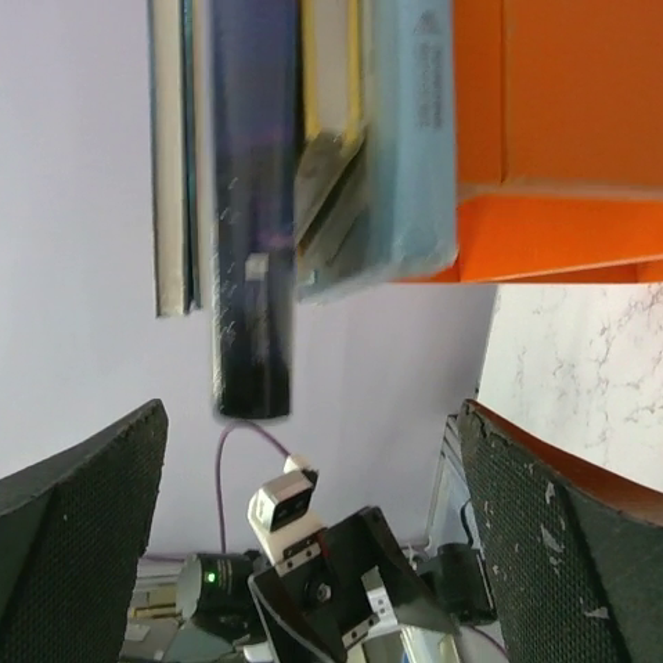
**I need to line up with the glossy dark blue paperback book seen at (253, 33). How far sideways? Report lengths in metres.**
For the glossy dark blue paperback book seen at (253, 33): 0.010 m to the left.

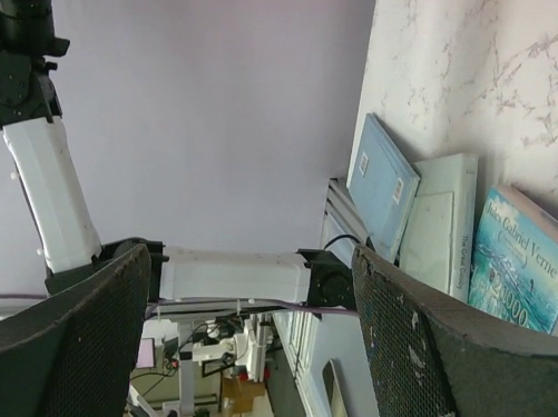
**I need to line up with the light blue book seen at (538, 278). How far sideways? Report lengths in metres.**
For the light blue book seen at (538, 278): 0.214 m to the right.

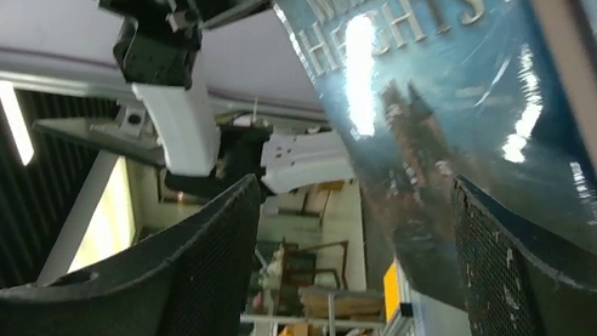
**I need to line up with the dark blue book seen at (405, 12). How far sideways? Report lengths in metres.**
For the dark blue book seen at (405, 12): 0.019 m to the right.

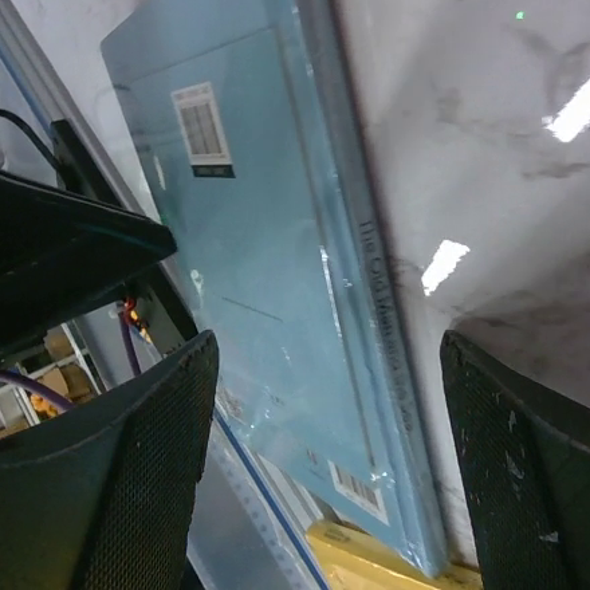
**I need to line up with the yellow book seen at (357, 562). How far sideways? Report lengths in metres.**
For the yellow book seen at (357, 562): 0.011 m to the right.

